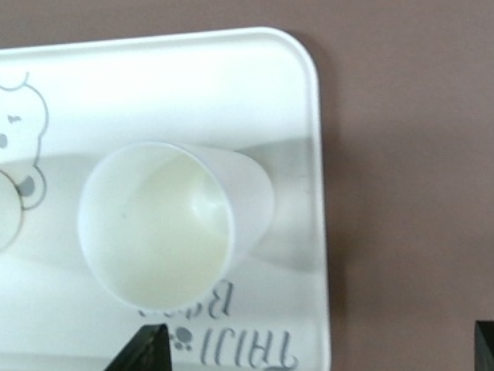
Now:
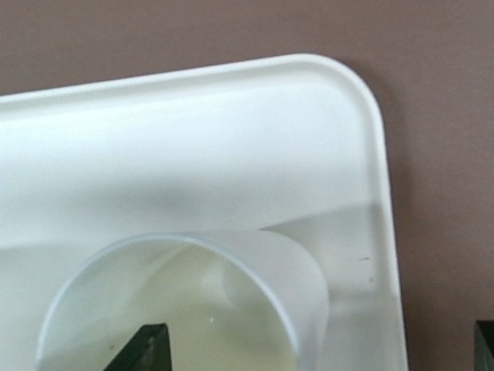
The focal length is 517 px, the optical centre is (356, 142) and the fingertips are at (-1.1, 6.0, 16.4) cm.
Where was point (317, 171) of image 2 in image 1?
[272, 112]
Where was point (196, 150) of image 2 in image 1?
[189, 91]
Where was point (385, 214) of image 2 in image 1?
[316, 144]
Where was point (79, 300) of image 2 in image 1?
[102, 187]
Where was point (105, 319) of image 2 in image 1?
[121, 197]
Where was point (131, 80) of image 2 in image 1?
[144, 39]
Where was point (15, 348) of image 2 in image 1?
[61, 225]
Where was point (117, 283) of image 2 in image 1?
[129, 176]
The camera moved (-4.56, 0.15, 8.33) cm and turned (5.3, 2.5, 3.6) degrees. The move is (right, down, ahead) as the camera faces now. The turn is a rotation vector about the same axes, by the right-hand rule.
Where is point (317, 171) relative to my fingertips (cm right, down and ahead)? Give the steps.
In image 1: (272, 112)
Lens distortion: small
Without the rotation = (272, 112) rotated by (-5.3, -2.5, -3.6) degrees = (248, 166)
Shift in x = 248 - 317 = -69 px
Pixels from centre = 248 - 356 = -108 px
Depth = (focal length * move right - pixels from centre * move ahead) / shift = (517 * (-4.56) - (-108) * 8.33) / (-69) = (-2357.52 - (-899.64)) / (-69) = -1457.88 / (-69) = 21.1 cm
Right of the camera = (x - centre x) * depth / focal length = (317 - 356) * 21.1 / 517 = -1.6 cm
Down from the camera = (y - centre y) * depth / focal length = (171 - 142) * 21.1 / 517 = 1.2 cm
Offset = (right, down, depth) - fingertips = (-1.6, 1.2, 21.1) - (-1.1, 6.0, 16.4) = (-0.5, -4.8, 4.7) cm
Between the fingers? no
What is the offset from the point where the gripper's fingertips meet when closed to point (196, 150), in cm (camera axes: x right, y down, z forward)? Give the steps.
In image 1: (189, 91)
Lens distortion: small
Without the rotation = (189, 91) rotated by (-5.3, -2.5, -3.6) degrees = (163, 150)
Shift in x = 163 - 196 = -33 px
Pixels from centre = 163 - 356 = -193 px
Depth = (focal length * move right - pixels from centre * move ahead) / shift = (517 * (-4.56) - (-193) * 8.33) / (-33) = (-2357.52 - (-1607.69)) / (-33) = -749.83 / (-33) = 22.7 cm
Right of the camera = (x - centre x) * depth / focal length = (196 - 356) * 22.7 / 517 = -7.0 cm
Down from the camera = (y - centre y) * depth / focal length = (150 - 142) * 22.7 / 517 = 0.4 cm
Offset = (right, down, depth) - fingertips = (-7.0, 0.4, 22.7) - (-1.1, 6.0, 16.4) = (-5.9, -5.6, 6.3) cm
Between the fingers? no
